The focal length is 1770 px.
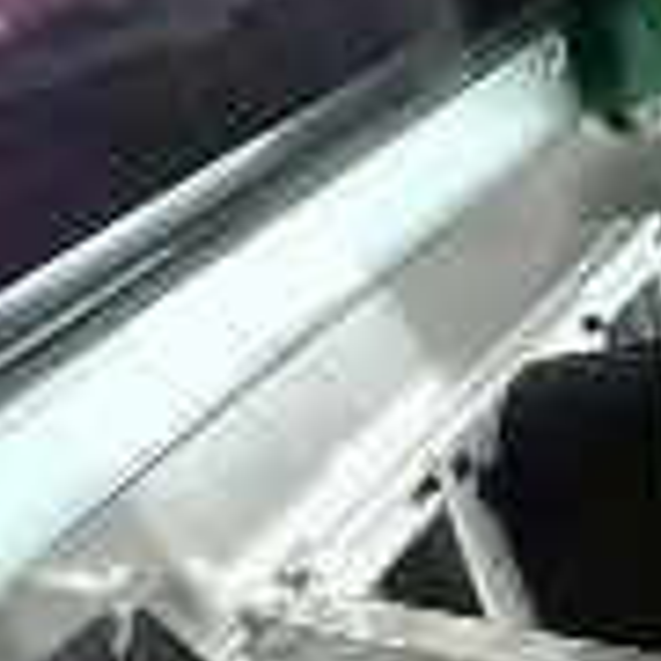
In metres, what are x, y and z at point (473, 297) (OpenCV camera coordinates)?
(0.055, -0.013, 0.700)

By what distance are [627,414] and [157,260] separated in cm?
18.1

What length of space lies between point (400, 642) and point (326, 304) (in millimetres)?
174

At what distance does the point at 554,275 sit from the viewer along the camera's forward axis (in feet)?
2.491

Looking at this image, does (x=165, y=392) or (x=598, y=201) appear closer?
(x=165, y=392)

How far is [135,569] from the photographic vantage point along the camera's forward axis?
511 mm

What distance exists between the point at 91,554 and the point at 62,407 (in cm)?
4.3

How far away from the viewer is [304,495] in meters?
0.582

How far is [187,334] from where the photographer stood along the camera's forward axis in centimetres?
54.9

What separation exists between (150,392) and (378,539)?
0.341ft

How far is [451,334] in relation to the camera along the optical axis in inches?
26.82

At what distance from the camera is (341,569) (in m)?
0.568

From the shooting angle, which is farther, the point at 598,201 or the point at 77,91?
the point at 598,201

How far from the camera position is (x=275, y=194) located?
603mm

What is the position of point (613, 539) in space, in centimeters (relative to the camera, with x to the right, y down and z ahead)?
(9.8, 7.3, 62.7)

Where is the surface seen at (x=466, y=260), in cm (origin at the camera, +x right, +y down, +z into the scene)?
(5.2, -2.7, 69.9)

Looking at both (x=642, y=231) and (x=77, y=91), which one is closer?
(x=77, y=91)

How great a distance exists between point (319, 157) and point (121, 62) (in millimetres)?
105

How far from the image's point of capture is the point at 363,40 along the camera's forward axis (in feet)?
2.185

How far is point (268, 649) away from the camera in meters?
0.523

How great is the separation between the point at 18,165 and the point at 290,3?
6.39 inches
